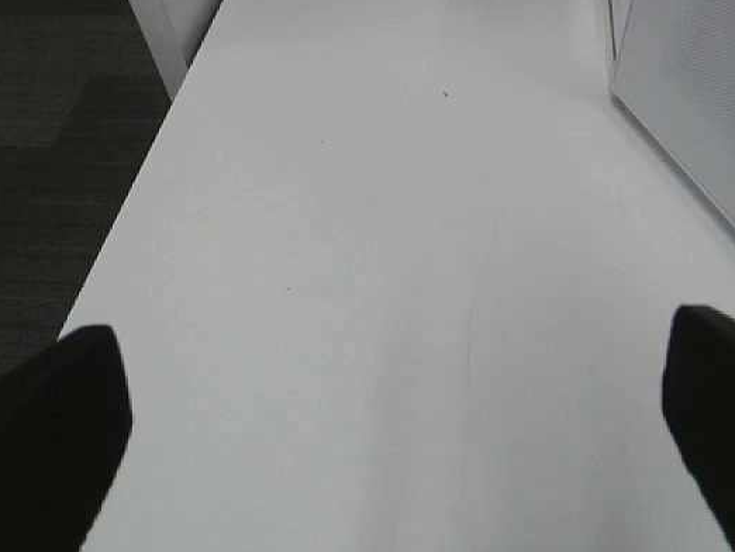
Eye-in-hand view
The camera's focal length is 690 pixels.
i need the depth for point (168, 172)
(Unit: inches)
19.9 inches
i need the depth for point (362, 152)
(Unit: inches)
19.7 inches
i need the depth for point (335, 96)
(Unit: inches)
21.2 inches
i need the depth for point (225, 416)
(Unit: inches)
15.5 inches
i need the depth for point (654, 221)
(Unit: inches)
17.4 inches
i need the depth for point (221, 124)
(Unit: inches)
20.9 inches
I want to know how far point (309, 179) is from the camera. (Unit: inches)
19.3 inches
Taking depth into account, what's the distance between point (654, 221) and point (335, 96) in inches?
10.0 inches
